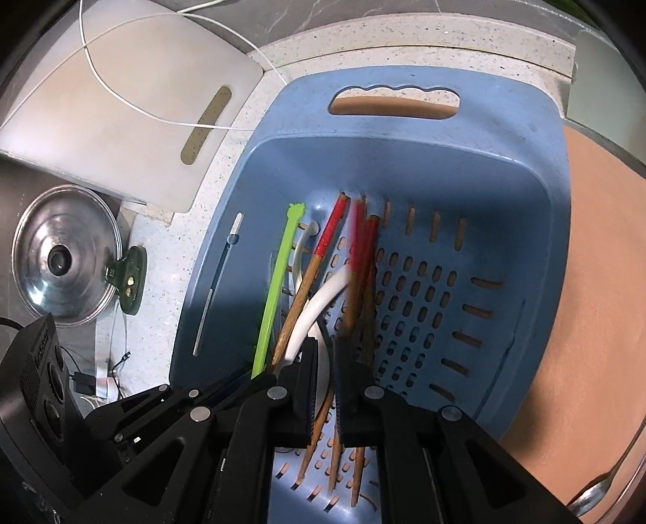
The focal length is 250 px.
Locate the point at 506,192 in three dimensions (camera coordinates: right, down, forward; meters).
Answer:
(0.082, -0.039, 0.084)

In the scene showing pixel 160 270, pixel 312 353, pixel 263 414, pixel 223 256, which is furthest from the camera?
pixel 160 270

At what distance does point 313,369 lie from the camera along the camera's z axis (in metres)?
0.095

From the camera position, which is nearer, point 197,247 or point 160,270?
point 197,247

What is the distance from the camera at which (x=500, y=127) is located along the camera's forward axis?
0.072 metres

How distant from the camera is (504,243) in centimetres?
11.2

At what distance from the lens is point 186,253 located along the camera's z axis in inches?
11.50

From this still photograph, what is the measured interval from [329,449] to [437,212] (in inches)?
7.25

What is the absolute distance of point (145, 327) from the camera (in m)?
0.333

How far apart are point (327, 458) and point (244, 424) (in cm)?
13.8

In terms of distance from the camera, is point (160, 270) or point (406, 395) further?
point (160, 270)

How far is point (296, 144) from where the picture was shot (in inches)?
5.14

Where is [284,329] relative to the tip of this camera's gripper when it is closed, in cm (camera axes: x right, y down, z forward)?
(-2.7, -0.4, 3.2)

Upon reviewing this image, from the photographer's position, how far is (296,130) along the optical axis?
12.5cm

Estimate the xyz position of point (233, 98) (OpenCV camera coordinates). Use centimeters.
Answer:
(-13.8, -27.8, 28.7)

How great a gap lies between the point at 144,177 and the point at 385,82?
300mm

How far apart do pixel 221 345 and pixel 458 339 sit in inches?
6.42

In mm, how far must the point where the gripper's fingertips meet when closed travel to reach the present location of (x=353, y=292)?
45

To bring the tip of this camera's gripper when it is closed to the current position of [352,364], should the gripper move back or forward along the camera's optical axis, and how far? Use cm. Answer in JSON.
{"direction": "back", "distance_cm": 3.3}

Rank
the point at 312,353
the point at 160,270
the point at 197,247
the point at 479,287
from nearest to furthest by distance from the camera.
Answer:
the point at 312,353
the point at 479,287
the point at 197,247
the point at 160,270

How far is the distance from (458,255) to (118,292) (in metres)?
0.567

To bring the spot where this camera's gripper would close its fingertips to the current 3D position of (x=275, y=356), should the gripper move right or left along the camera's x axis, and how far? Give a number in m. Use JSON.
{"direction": "left", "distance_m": 0.033}

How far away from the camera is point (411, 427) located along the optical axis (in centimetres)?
6.0

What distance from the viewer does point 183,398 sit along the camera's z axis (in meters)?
0.117

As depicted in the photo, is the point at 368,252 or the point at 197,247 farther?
the point at 197,247

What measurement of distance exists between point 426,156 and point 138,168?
324mm

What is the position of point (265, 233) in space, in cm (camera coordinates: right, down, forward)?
(-4.2, -3.4, 17.3)
